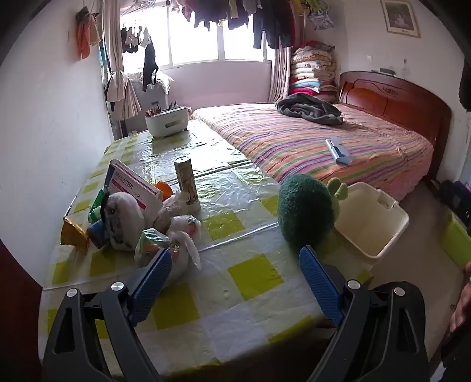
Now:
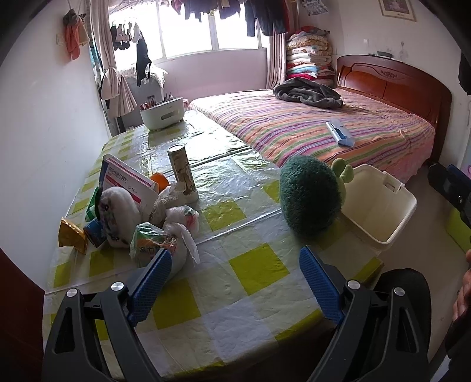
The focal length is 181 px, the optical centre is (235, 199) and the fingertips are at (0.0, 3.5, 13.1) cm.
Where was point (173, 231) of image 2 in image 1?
[176, 238]
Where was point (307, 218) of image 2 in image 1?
[302, 233]
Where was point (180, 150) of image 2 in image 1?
[186, 162]
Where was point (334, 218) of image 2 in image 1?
[327, 233]
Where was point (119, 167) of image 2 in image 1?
[125, 172]
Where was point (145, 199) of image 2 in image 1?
[150, 206]
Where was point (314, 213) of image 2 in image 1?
[308, 227]
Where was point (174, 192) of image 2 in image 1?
[178, 201]
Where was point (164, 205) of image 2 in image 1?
[169, 213]
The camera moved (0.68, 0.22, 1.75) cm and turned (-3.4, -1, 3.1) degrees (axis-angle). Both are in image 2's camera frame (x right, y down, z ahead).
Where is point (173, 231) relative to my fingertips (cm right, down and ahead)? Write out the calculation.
Same point in image 1: (176, 238)
Lens distortion: small
With the camera's turn undone = (176, 238) rotated by (3.4, 1, -3.1) degrees = (182, 230)
Parallax in x = 182 - 173 = 9 px, too small to triangulate
Depth ≈ 21.7 cm
Right of the camera ≈ -7.8 cm
Down from the camera ≈ 4.0 cm
From the fingertips = (right, down, depth) - fingertips = (-7.8, 4.0, 21.7) - (0.0, 3.5, 13.1) = (-7.8, 0.5, 8.6) cm
Would the fingertips close on that exact spot? no
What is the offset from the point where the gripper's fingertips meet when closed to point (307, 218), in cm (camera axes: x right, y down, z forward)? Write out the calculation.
Same point in image 1: (302, 233)
Lens distortion: small
With the camera's turn undone = (302, 233) rotated by (3.4, 1, -3.1) degrees = (306, 218)
Parallax in x = 306 - 307 = -1 px, too small to triangulate
Depth ≈ 19.0 cm
Right of the camera ≈ 8.0 cm
Down from the camera ≈ 2.1 cm
From the fingertips = (right, down, depth) - fingertips = (8.0, 2.1, 19.0) - (0.0, 3.5, 13.1) = (8.0, -1.4, 5.9) cm
Would the fingertips close on that exact spot? no
